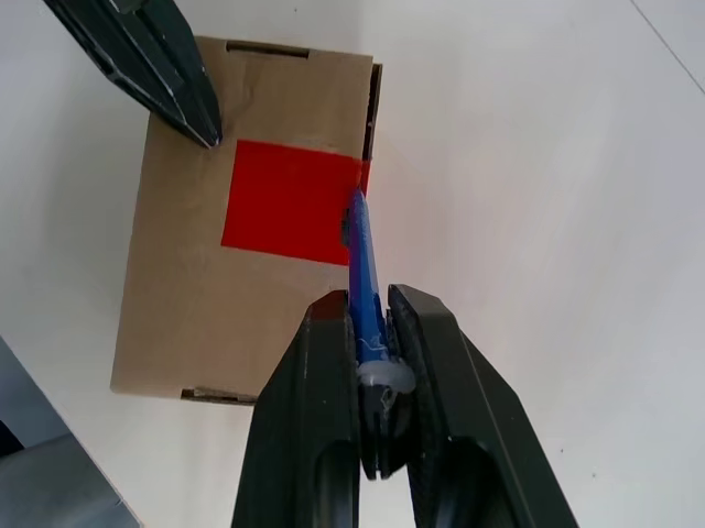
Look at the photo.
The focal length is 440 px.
camera-to-point at [141, 274] distance: 14.2 cm.
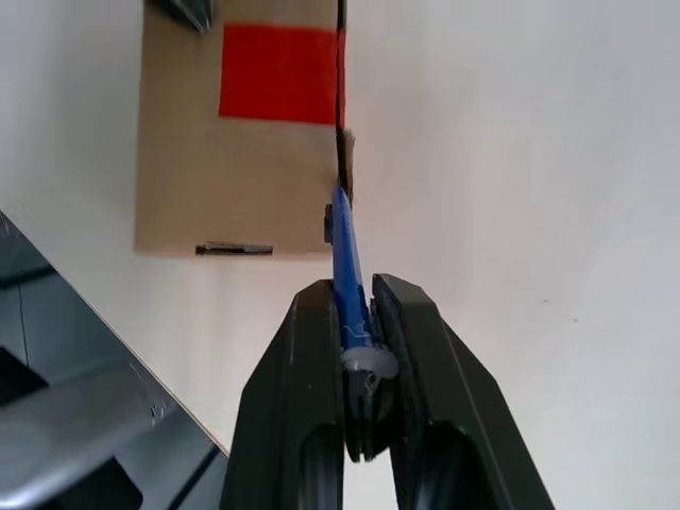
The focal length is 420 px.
camera-to-point at [257, 403] distance: 6.1 cm.
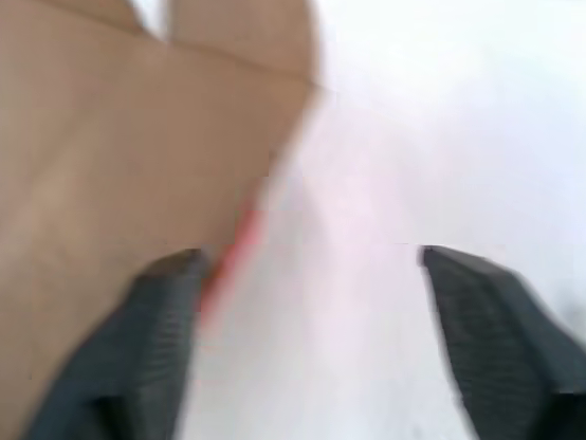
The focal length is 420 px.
camera-to-point at [73, 141] distance: 18.6 cm.
